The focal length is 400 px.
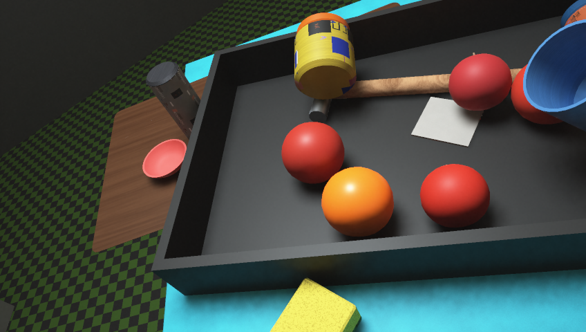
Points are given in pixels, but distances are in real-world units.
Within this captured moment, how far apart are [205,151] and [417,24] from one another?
14.76 inches

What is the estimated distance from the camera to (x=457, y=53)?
0.61m

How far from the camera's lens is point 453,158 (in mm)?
499

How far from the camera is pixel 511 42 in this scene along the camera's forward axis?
59.0 cm

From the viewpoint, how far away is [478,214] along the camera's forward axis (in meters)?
0.41

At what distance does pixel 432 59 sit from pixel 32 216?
2.29 metres

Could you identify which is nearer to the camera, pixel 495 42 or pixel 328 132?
pixel 328 132

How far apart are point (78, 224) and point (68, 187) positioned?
0.32m

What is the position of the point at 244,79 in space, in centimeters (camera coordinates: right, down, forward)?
(-8.6, -15.5, 72.0)

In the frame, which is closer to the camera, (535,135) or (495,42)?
(535,135)

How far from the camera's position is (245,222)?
1.763ft

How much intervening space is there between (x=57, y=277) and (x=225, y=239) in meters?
1.70

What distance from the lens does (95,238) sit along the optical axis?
0.61 metres

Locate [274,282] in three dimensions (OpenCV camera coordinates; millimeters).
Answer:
(-21, 131, 451)

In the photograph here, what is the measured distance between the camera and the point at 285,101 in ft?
2.19

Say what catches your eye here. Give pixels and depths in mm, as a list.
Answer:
- bowl [164,159]: 668 mm
- can [175,94]: 591 mm
- tile [447,122]: 533 mm
- jar [324,57]: 528 mm

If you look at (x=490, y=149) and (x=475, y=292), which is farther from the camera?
(x=490, y=149)

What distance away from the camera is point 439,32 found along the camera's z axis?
0.62 meters
